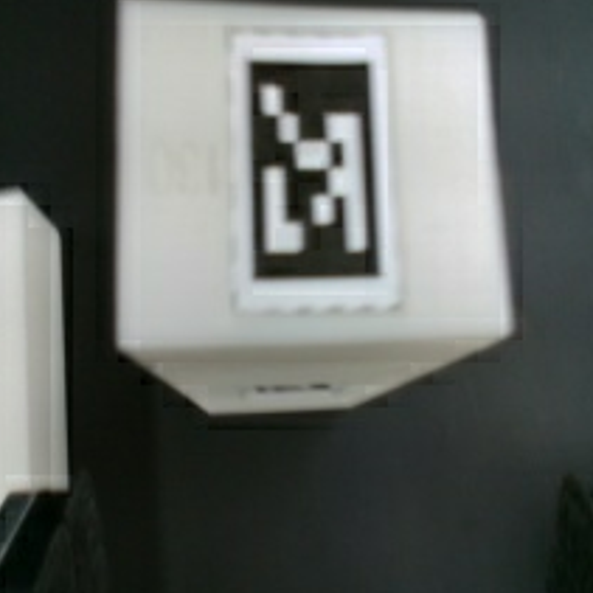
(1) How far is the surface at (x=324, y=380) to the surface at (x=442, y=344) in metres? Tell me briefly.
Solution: Straight line: 0.045 m.
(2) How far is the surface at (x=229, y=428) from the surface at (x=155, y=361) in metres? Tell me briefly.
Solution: 0.113 m
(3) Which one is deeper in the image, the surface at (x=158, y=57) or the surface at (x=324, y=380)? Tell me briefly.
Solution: The surface at (x=324, y=380) is deeper.
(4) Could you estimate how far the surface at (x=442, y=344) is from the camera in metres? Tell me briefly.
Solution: I'd say 0.071 m.
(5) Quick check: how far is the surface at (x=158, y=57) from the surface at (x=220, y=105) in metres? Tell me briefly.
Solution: Estimated: 0.010 m.
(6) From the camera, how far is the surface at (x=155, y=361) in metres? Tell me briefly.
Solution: The camera is 0.071 m from the surface at (x=155, y=361).
